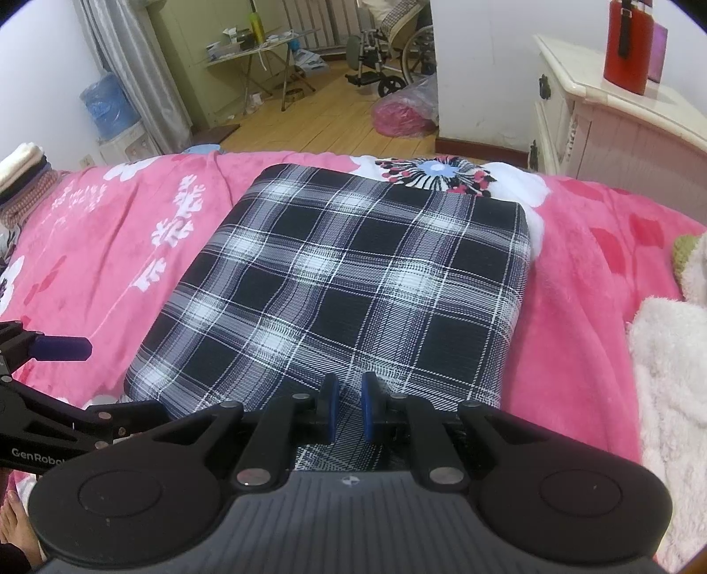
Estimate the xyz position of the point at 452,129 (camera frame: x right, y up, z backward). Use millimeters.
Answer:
(389, 662, -1097)

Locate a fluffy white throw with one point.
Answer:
(672,375)

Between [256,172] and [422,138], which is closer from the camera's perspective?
[256,172]

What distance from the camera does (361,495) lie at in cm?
4.9

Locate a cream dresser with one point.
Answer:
[619,133]

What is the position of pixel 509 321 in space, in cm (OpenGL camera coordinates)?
(7.9, -1.0, -15.0)

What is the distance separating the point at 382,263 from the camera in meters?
0.18

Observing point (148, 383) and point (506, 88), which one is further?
point (506, 88)

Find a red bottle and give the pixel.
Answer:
(628,44)

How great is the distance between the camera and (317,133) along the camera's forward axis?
148.5 cm

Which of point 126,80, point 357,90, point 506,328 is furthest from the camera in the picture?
point 357,90

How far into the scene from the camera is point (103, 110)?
1.19 metres

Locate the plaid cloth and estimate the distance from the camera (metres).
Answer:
(354,274), 0.187 metres

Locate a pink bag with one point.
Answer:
(402,115)

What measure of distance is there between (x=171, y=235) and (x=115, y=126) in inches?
71.07

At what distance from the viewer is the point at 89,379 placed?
8.83 inches

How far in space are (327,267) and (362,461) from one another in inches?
4.52

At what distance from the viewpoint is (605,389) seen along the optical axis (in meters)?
0.14

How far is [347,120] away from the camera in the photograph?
151.9 cm

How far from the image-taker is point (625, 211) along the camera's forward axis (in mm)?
202

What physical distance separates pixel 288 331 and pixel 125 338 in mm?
181

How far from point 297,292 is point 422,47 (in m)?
1.60
